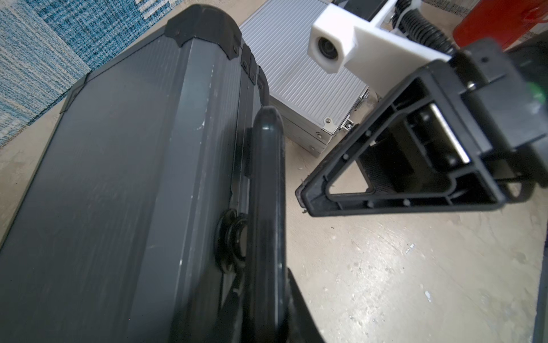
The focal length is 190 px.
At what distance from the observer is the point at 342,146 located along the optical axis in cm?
10.3

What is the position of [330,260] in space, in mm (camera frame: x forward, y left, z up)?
(241, -82, -110)

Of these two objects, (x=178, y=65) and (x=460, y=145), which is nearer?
(x=460, y=145)

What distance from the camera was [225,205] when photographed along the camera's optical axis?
0.320 feet

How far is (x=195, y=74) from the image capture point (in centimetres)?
10.8

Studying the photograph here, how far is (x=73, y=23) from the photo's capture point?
0.999ft

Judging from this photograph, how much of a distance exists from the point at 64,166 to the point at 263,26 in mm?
289

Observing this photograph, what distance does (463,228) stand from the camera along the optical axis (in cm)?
25.4

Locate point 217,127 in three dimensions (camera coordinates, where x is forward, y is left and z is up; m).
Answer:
(0.102, 0.026, 0.020)

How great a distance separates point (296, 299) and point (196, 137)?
0.079m

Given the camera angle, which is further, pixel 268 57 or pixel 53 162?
pixel 268 57

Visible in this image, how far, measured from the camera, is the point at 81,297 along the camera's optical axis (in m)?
0.086

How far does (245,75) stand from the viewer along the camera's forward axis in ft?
0.448

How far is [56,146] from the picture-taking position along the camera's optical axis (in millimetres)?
170

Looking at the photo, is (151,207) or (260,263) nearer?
(260,263)

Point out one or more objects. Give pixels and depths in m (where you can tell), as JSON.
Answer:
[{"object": "dark grey case", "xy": [104, 193], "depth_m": 0.107}, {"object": "tabletop", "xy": [400, 267], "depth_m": 0.238}, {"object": "handle", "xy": [267, 166]}, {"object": "silver case", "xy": [296, 74], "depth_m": 0.259}]

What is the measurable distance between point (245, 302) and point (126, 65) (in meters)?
0.184

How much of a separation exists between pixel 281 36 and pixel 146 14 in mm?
298
